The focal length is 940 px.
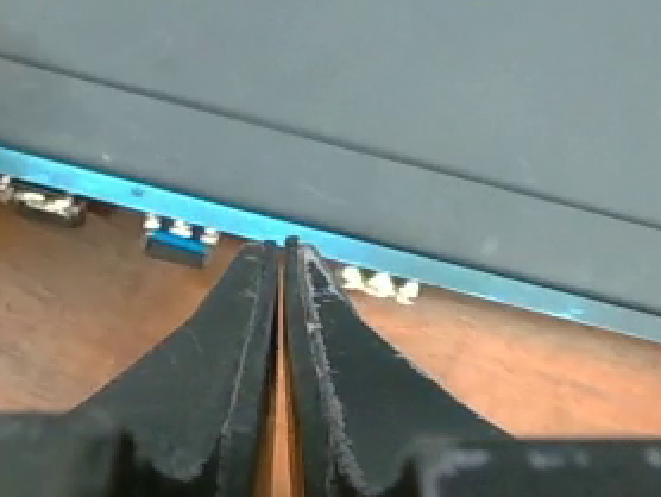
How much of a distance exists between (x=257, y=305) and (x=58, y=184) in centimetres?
7.2

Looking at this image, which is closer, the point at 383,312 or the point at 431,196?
the point at 431,196

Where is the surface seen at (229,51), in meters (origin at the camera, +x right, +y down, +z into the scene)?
(-0.019, -0.037, 0.170)

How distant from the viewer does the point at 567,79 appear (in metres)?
0.175

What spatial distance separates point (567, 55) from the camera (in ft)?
0.574

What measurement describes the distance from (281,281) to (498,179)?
0.064 meters

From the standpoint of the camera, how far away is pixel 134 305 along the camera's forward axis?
0.212 metres

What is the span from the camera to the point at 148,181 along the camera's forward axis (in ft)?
0.558

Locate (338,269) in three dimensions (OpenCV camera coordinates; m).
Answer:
(0.001, 0.004, 0.182)

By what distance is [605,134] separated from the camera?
17.6cm

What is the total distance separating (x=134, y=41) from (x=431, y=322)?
3.74 inches

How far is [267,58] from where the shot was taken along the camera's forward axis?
0.561 ft

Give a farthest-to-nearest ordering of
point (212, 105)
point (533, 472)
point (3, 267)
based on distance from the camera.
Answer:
point (3, 267), point (212, 105), point (533, 472)

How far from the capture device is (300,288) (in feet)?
0.396

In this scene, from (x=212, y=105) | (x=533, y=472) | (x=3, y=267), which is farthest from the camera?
(x=3, y=267)

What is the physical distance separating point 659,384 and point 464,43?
10.0 centimetres

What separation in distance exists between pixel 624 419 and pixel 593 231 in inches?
2.62

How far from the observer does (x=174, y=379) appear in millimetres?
90

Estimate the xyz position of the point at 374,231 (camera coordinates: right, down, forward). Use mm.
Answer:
(8, -3, 173)

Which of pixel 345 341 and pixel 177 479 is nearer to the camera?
pixel 177 479

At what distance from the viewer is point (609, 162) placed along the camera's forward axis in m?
0.176
